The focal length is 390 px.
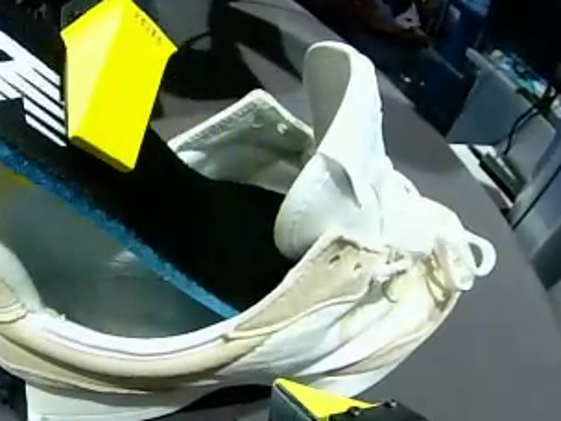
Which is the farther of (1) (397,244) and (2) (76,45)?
(1) (397,244)

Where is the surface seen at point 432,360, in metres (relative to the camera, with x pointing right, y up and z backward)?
(0.111, -0.095, -0.240)

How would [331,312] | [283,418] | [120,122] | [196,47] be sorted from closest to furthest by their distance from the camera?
[120,122] < [283,418] < [331,312] < [196,47]

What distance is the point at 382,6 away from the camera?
3.432 meters

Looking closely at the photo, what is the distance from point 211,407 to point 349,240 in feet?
0.391

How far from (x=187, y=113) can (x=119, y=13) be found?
0.810ft

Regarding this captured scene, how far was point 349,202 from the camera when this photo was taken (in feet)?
0.371

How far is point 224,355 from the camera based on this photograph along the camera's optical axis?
0.377ft

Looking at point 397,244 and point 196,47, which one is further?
point 196,47

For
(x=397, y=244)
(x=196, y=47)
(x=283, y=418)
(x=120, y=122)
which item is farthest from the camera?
(x=196, y=47)

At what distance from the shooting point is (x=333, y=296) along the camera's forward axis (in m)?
0.125

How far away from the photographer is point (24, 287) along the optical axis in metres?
0.091

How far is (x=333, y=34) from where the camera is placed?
0.592 meters

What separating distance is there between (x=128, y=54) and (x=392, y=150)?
0.339 metres

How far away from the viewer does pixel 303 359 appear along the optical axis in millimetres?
143

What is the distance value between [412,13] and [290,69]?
393.6cm

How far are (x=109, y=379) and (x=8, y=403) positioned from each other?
0.288 feet

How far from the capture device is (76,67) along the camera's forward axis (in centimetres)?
8.2

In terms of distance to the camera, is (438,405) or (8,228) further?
(438,405)

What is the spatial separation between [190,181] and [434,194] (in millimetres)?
300

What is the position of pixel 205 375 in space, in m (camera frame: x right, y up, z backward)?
(-0.023, -0.055, -0.120)

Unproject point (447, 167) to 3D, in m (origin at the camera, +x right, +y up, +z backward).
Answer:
(0.192, 0.050, -0.410)

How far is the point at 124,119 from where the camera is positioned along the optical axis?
86mm
